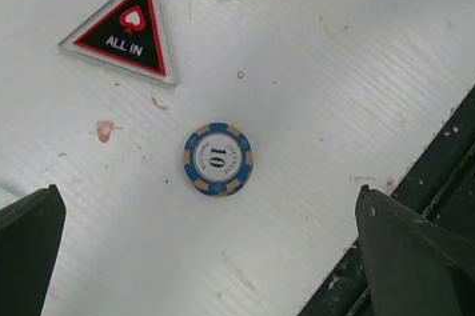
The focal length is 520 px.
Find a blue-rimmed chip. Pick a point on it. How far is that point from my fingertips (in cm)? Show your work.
Where the fingertips would meet: pixel (207, 203), depth ≈ 14.9 cm
Blue-rimmed chip: pixel (216, 156), depth ≈ 30.5 cm
Ahead = object depth - fingertip depth = 30.5 - 14.9 = 15.6 cm
Right of the fingertips ≈ -0.2 cm
Down from the fingertips ≈ -0.7 cm
Distance = √(ahead² + right² + down²) = √(15.6² + (-0.2)² + (-0.7)²) = 15.6 cm
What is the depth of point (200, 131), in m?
0.304
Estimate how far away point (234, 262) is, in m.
0.308
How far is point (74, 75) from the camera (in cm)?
30.1
